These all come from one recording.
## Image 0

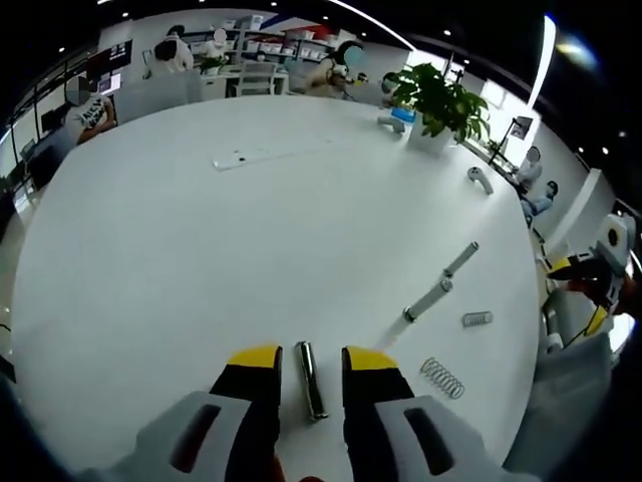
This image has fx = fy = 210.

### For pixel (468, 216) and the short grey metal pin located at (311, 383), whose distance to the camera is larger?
It would be pixel (468, 216).

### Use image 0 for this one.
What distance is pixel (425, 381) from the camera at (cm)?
Its depth is about 14.4 centimetres.

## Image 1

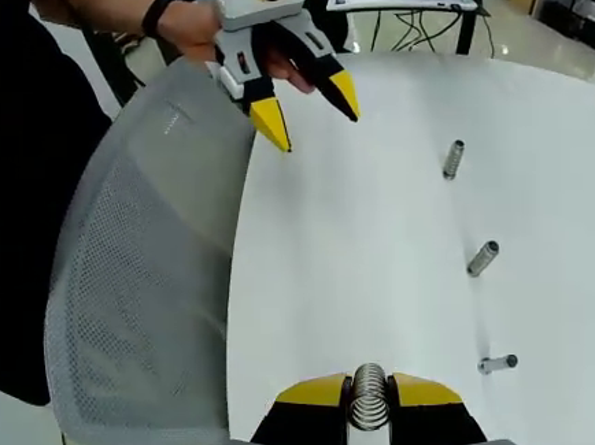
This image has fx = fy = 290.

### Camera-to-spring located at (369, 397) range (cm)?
Maybe 9.4 centimetres.

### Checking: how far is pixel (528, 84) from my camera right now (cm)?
41.6 centimetres.

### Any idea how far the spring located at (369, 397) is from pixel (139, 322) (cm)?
26.3 centimetres

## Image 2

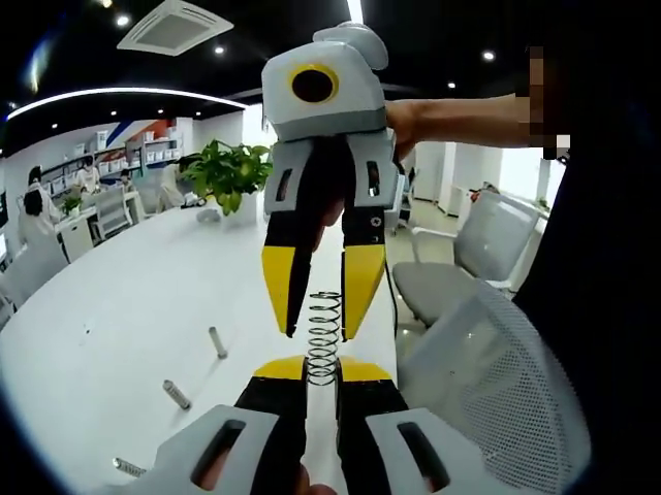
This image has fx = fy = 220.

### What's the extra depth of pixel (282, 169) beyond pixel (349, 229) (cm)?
It's 2.3 centimetres deeper.

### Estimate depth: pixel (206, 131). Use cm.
Looks like 537.3 centimetres.

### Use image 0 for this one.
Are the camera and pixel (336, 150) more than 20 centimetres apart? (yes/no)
yes

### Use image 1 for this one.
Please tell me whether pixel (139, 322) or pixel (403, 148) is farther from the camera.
Pixel (403, 148) lies farther out.

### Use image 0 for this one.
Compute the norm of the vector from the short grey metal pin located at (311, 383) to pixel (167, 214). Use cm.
23.3 centimetres or so.

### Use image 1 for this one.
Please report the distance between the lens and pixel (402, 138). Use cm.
Somewhere near 37.3 centimetres.

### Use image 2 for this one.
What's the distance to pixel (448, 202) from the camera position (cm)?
The camera is 419.3 centimetres from pixel (448, 202).

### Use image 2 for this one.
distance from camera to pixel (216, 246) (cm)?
Estimated at 62.4 centimetres.

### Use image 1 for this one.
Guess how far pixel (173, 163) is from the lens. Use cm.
Around 35.2 centimetres.

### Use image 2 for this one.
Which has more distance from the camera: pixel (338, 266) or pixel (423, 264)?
Pixel (423, 264) is the farther one.

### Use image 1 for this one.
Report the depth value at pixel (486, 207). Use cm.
About 29.1 centimetres from the camera.

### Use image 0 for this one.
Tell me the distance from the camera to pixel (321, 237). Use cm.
I'd estimate 23.0 centimetres.

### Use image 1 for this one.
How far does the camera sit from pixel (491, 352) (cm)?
Pixel (491, 352) sits about 20.9 centimetres away.

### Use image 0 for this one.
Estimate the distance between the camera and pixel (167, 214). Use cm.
Around 20.5 centimetres.

